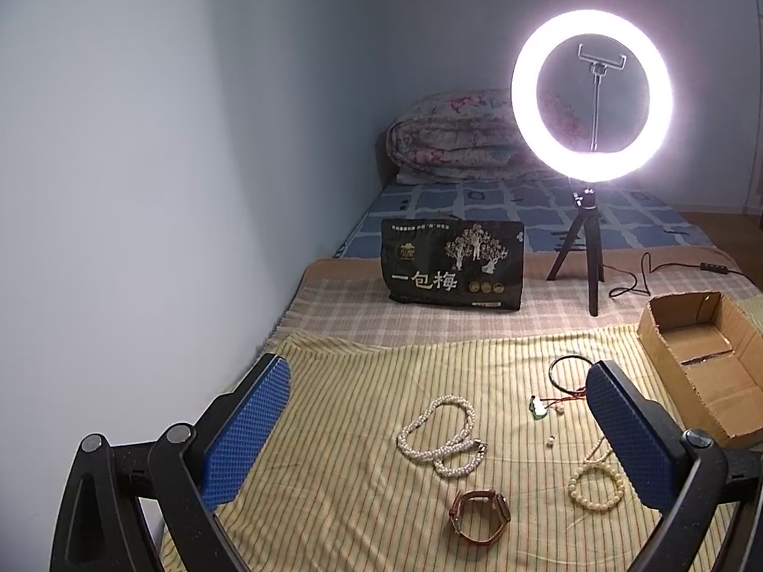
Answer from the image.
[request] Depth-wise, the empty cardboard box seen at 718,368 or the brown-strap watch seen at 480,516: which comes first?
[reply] the brown-strap watch
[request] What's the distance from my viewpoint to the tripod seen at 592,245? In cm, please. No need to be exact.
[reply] around 55 centimeters
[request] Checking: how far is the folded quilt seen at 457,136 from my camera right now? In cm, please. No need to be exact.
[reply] around 123 centimeters
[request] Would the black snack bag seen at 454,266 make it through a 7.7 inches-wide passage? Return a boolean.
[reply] true
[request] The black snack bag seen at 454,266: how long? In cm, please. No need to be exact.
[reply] around 24 centimeters
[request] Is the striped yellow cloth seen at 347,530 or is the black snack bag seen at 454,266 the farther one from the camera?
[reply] the black snack bag
